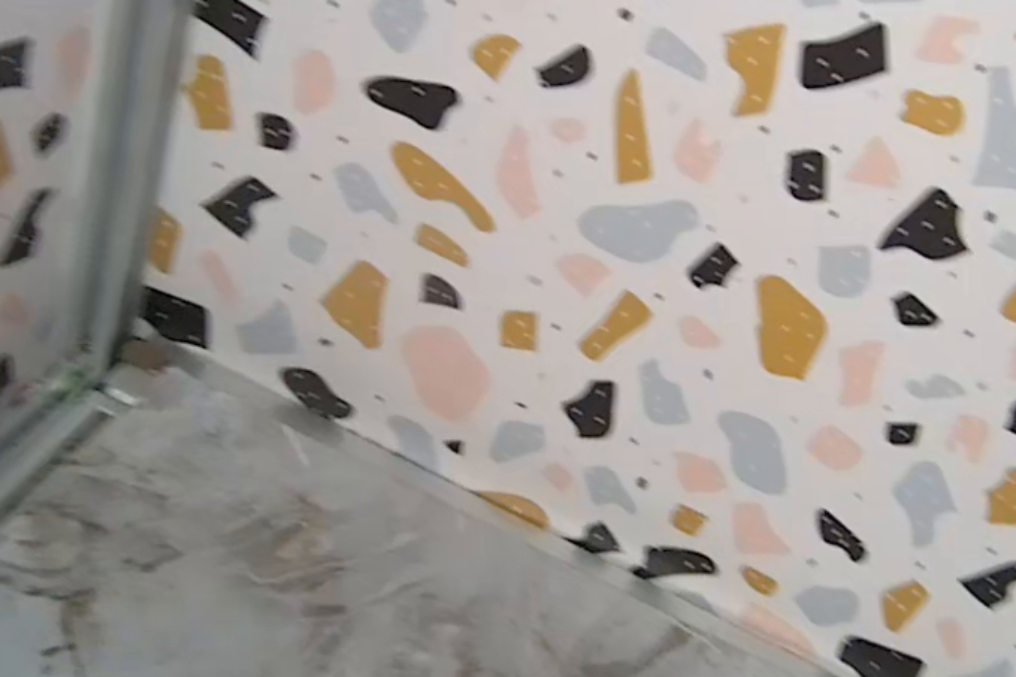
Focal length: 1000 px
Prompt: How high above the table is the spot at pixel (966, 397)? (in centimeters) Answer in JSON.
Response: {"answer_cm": 19.2}

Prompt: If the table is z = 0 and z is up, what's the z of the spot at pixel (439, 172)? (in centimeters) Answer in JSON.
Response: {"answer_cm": 16.9}

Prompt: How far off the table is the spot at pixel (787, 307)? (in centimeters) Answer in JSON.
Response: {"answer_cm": 19.0}

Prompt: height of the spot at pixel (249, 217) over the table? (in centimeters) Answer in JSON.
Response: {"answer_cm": 9.1}

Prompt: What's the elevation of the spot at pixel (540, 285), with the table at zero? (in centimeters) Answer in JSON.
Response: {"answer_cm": 13.5}

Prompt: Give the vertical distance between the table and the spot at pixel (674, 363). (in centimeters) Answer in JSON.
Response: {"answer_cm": 12.9}

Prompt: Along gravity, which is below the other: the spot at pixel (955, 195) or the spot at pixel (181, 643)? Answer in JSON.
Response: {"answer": "spot at pixel (181, 643)"}

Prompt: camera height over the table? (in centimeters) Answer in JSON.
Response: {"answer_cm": 43.9}

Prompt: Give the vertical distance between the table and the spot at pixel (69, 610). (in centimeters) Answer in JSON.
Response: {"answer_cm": 0.0}

